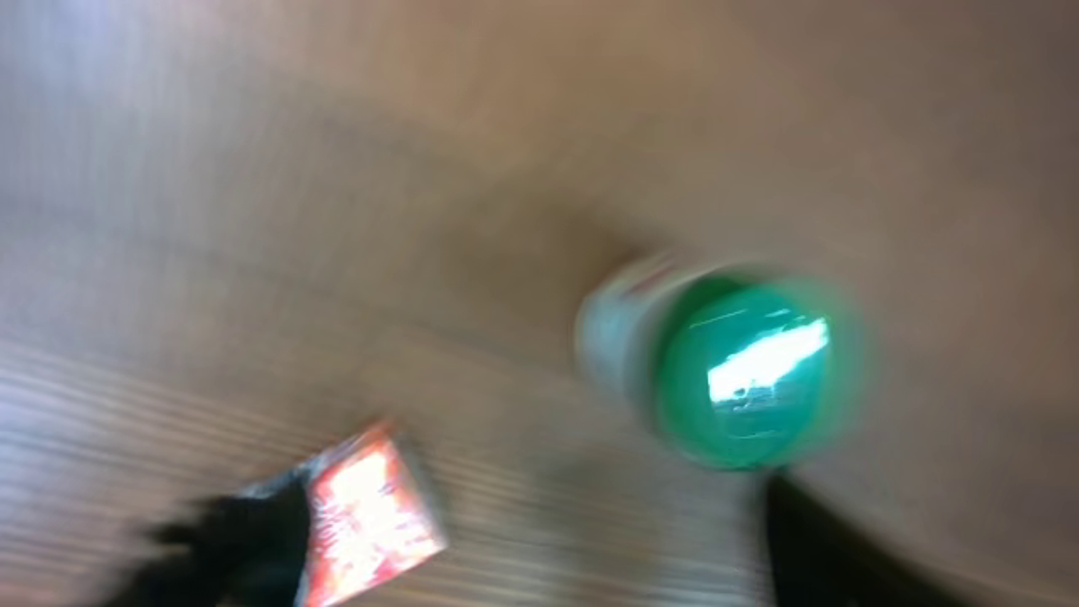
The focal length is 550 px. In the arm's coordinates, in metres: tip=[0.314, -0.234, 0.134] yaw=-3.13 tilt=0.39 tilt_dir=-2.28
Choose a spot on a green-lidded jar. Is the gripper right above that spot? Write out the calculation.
Green-lidded jar: pixel (720, 346)
Spot straight below the gripper: (450, 329)
Offset right in the image ≈ 0.073 m
Offset up in the image ≈ 0.009 m (measured in the arm's xy plane; from this camera angle, the point appears below the landing spot)
Image right, in the arm's axes = (cos(yaw), sin(yaw)) = (cos(-3.13), sin(-3.13)) = (-1.000, -0.012)
Image up, in the arm's axes = (-sin(yaw), cos(yaw)) = (0.012, -1.000)
Move = offset right × image right + offset up × image up = 0.073 × (-1.000, -0.012) + 0.009 × (0.012, -1.000) = (-0.073, -0.010) m
Goal = tip + move = (0.314, -0.234) + (-0.073, -0.010) = (0.241, -0.244) m
Length of the move = √((-0.073)² + (-0.010)²) = 0.074 m
Lined up (within 0.02 m)? 0.074 ≥ 0.02, so no
